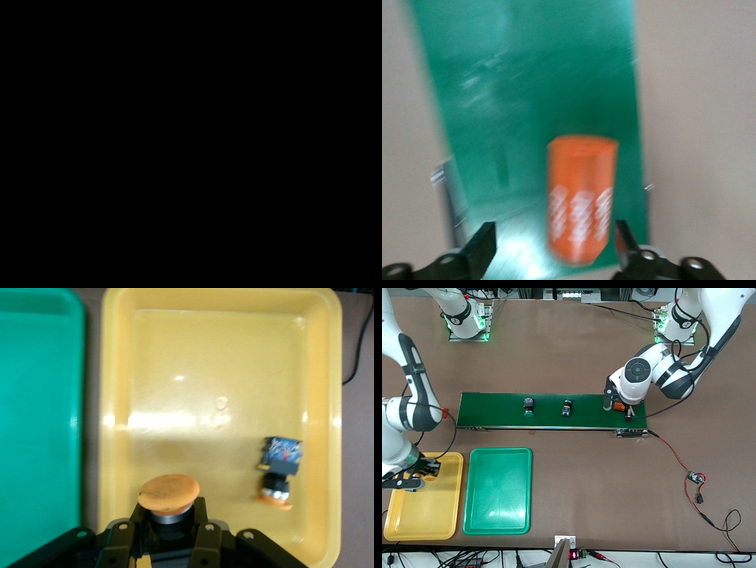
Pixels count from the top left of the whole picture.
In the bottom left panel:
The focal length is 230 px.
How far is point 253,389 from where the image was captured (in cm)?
27.6

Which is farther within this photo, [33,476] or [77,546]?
[33,476]

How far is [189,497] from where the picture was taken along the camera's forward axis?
13.6cm

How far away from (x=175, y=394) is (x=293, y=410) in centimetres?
14.8

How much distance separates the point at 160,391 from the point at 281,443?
15.2cm

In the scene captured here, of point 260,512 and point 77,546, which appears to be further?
point 260,512

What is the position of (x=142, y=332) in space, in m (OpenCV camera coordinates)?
(-0.055, -0.116, 0.269)

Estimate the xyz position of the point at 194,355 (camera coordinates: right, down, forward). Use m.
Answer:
(0.008, -0.089, 0.272)

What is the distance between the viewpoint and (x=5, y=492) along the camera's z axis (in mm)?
255

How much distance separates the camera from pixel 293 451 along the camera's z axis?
250 mm

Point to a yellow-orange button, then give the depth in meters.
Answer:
(168, 493), 0.139 meters

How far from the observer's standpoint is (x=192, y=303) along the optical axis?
0.870ft

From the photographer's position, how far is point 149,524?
5.54 inches

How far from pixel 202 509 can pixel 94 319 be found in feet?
0.82

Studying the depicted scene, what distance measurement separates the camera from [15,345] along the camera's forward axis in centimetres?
26.0

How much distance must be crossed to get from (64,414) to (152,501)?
0.19 m

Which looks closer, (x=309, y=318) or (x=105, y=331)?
(x=105, y=331)

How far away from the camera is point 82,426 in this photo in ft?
0.86
